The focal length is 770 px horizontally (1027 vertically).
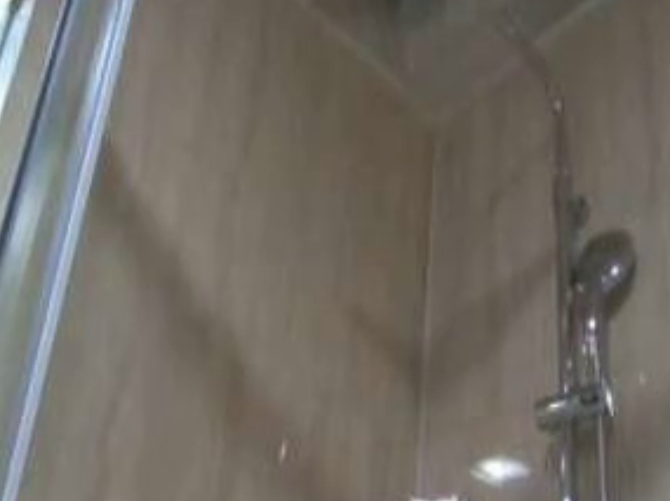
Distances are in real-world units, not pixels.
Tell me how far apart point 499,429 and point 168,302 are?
1.920 feet

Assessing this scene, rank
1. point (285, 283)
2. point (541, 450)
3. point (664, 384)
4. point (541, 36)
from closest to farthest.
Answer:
point (664, 384)
point (541, 450)
point (285, 283)
point (541, 36)

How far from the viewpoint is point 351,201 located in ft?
5.049

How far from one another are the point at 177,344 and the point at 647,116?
2.726 ft

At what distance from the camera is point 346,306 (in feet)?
4.758

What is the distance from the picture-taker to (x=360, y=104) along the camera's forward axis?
163.3cm

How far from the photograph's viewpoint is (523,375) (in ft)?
4.317

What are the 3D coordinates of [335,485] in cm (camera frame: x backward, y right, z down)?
(-131.8, 0.1, 30.8)

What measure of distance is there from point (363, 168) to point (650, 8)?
0.594m

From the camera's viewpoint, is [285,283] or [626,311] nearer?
[626,311]

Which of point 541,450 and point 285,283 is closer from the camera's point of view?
point 541,450

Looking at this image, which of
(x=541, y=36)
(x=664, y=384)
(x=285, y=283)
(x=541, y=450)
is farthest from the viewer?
(x=541, y=36)

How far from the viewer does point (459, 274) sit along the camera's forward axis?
5.072ft

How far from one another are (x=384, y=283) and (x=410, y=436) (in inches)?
9.29

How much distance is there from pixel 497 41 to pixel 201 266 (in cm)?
72.7

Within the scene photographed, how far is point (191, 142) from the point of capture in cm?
132.4

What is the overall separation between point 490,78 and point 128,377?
3.013ft

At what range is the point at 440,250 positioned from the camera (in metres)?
1.613

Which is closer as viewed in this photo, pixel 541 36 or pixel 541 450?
pixel 541 450

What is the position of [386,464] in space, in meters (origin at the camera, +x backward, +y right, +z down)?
(-1.406, 0.097, 0.300)

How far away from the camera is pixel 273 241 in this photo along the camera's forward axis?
137.9cm

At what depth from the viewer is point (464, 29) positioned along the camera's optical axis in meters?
1.570

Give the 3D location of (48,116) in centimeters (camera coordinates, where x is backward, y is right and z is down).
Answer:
(-69.5, -24.8, -8.6)
